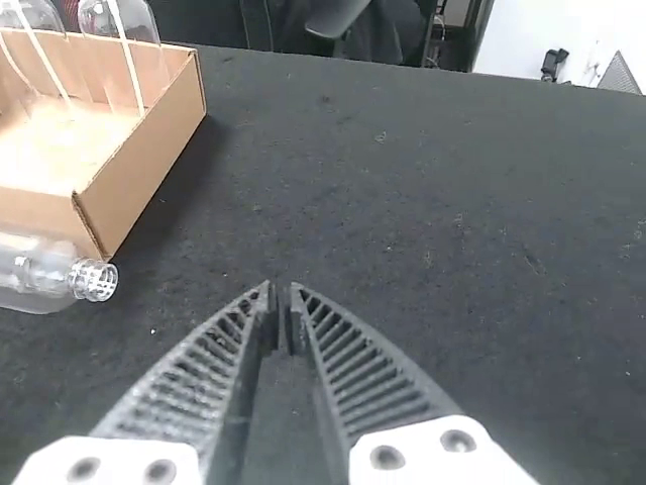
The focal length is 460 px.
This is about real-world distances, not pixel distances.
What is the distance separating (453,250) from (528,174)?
0.09 metres

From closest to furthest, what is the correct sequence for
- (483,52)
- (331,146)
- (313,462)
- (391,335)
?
(313,462) → (391,335) → (331,146) → (483,52)

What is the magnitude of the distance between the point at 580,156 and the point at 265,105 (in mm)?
229

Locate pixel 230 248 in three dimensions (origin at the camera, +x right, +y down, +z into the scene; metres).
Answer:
(-0.048, 0.006, 0.255)

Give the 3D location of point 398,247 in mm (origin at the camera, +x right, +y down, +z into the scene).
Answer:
(46, 6, 258)

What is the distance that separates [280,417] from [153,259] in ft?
0.37

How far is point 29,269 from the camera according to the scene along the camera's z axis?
0.22 m

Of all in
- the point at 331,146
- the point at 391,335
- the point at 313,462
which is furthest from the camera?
the point at 331,146

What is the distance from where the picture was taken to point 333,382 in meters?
0.10

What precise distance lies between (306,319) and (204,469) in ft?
0.15

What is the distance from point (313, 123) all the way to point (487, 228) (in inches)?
5.76

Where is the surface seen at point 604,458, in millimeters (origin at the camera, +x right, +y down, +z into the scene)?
(116, 90, 184)

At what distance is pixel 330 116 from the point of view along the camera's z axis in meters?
0.34

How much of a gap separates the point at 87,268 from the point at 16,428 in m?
0.07

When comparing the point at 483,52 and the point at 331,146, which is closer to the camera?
the point at 331,146

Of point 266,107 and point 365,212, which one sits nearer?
point 365,212

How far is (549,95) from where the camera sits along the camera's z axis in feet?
1.21

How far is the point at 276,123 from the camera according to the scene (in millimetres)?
337

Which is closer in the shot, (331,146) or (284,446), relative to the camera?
(284,446)

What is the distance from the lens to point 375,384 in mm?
97

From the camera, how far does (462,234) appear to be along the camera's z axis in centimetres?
26.5

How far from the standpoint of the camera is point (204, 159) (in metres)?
0.31

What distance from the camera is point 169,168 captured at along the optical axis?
0.30 m
